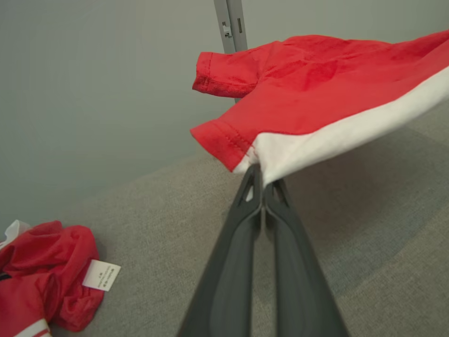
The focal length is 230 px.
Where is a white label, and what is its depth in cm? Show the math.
Position in the image: (103, 270)
Edge pixels: (87, 271), (114, 279)
Size in pixels = √((114 − 87)² + (279 − 271)²) = 28 px
Actual size ≈ 2.7 cm
Depth = focal length × actual size / size in pixels = 230 × 2.7 / 28 = 22.2 cm
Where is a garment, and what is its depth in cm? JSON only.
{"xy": [25, 293], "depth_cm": 17.0}
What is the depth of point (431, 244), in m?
0.203
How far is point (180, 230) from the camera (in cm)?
24.3
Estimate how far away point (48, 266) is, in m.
0.202
